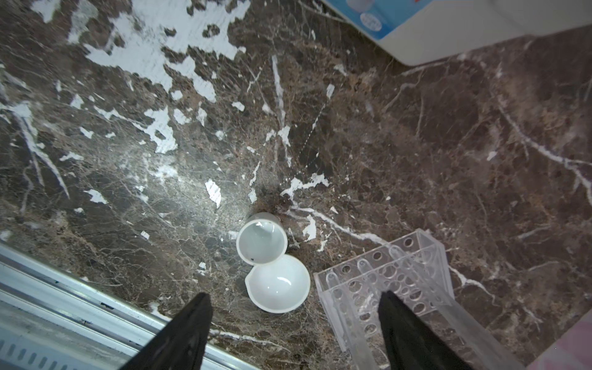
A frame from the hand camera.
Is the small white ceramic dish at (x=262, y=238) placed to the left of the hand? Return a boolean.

True

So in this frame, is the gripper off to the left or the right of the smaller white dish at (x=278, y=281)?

right

